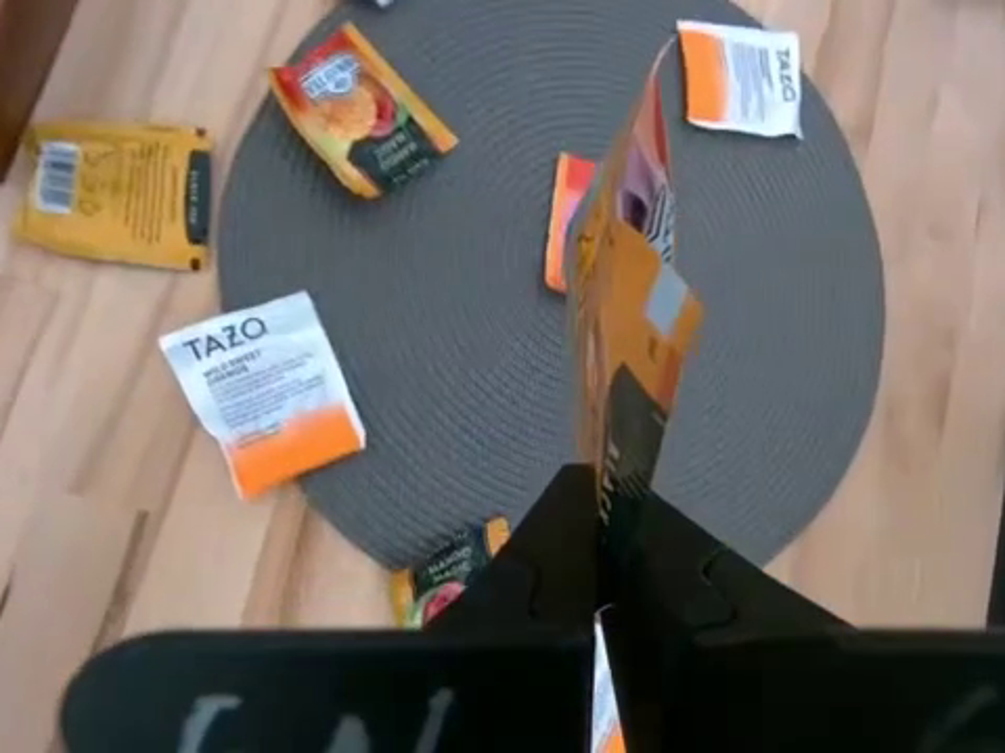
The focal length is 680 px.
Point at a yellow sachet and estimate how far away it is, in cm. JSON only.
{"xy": [116, 208], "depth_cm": 29.2}
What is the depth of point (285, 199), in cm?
31.9
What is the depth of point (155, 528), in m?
0.293
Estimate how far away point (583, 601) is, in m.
0.065
